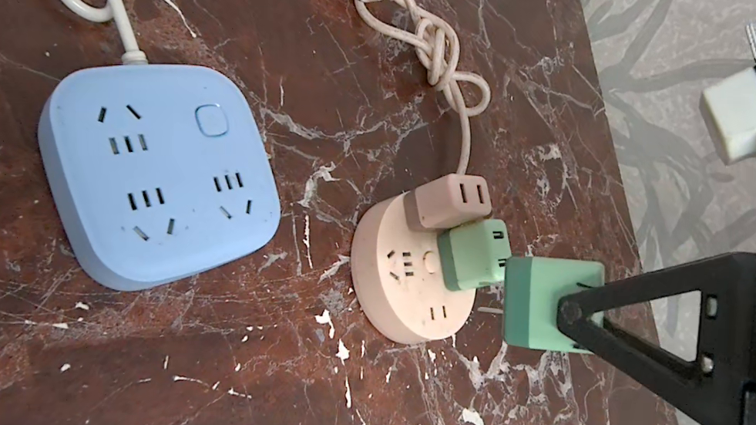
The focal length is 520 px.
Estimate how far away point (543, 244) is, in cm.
54.2
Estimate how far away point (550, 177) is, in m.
0.585
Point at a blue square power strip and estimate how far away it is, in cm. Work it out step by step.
Position in the image: (151, 138)
Edge pixels: (127, 65), (189, 274)
Span in the image = √((189 − 127)² + (274 − 65)²) = 218 px
True span ≈ 9.8 cm
Distance = focal length × true span / span in the image = 520 × 9.8 / 218 = 23.4 cm
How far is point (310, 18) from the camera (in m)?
0.381
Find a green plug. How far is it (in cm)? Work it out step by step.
Position in the image: (475, 244)
Edge pixels: (440, 260), (510, 248)
Span in the image = √((510 − 440)² + (260 − 248)²) = 71 px
True span ≈ 4.9 cm
Distance = focal length × true span / span in the image = 520 × 4.9 / 71 = 35.9 cm
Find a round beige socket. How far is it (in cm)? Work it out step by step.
Position in the image: (408, 302)
Edge pixels: (362, 216), (443, 338)
Span in the image = √((443 − 362)² + (338 − 216)²) = 146 px
True span ≈ 9.7 cm
Distance = focal length × true span / span in the image = 520 × 9.7 / 146 = 34.5 cm
